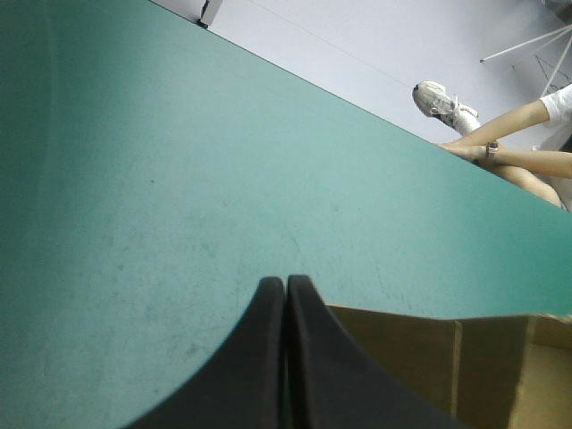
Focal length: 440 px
The spot at (380, 54) nearer to the lens than the spot at (353, 352)? no
Range to the spot at (135, 207)? 36.2 cm
Report the point-to-point distance between the spot at (265, 24) and the spot at (72, 290). 210.5 cm
Does the spot at (155, 322) appear deeper in the image than the spot at (349, 151)? no
The spot at (265, 24) is how far from the camera? 220.5 cm
Give me the range from the camera to the spot at (72, 290). 30.4 cm
Find the distance between the spot at (349, 151) and the spot at (135, 207). 29.0 cm
